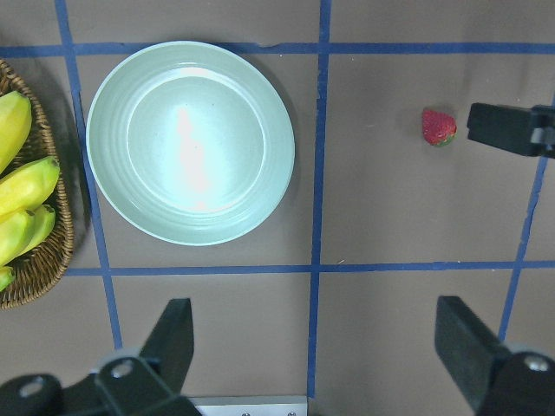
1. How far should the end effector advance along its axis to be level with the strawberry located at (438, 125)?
9.9 inches from the fingertips.
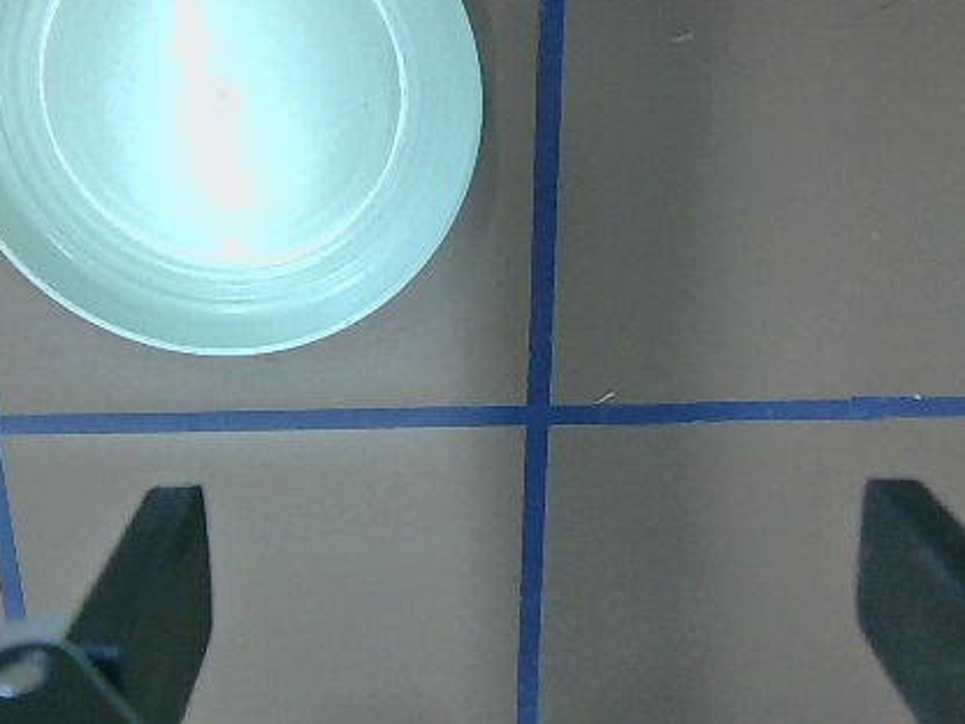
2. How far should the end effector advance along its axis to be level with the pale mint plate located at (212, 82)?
10.4 inches from the fingertips.
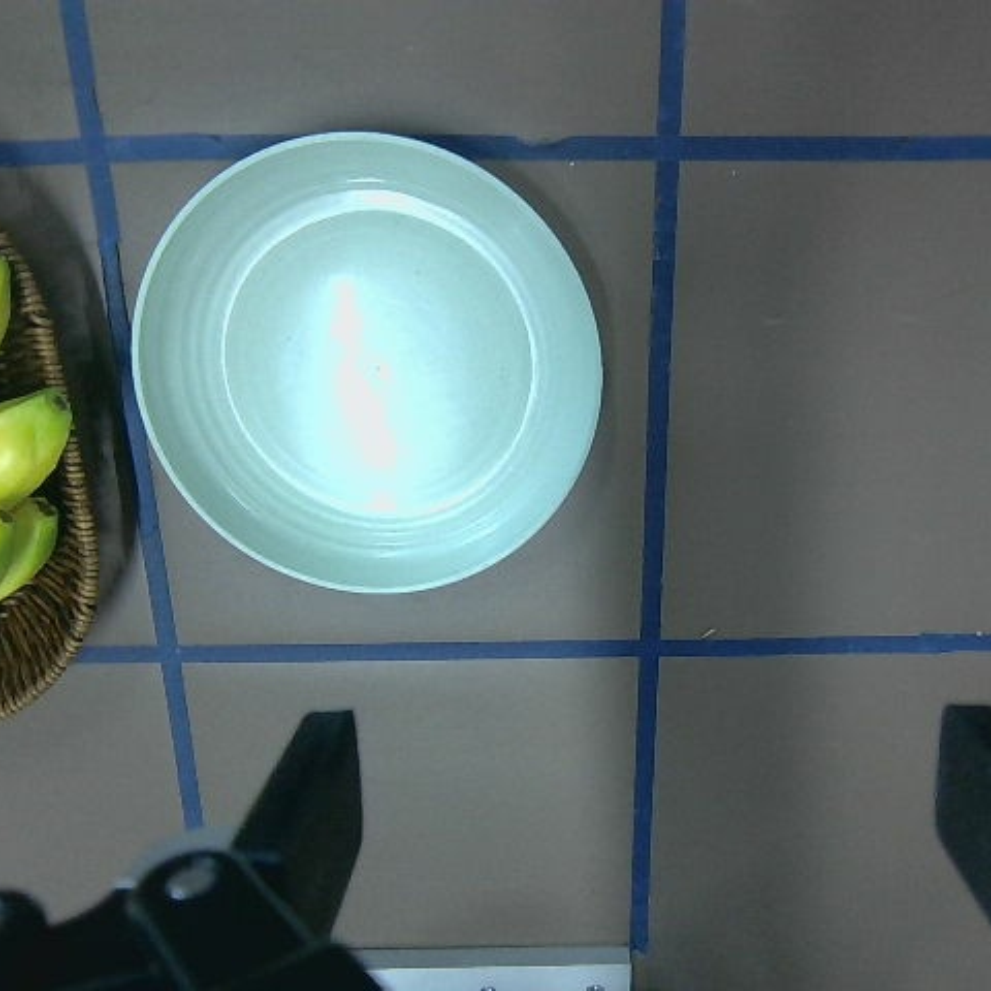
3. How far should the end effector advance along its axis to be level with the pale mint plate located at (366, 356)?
10.9 inches from the fingertips.
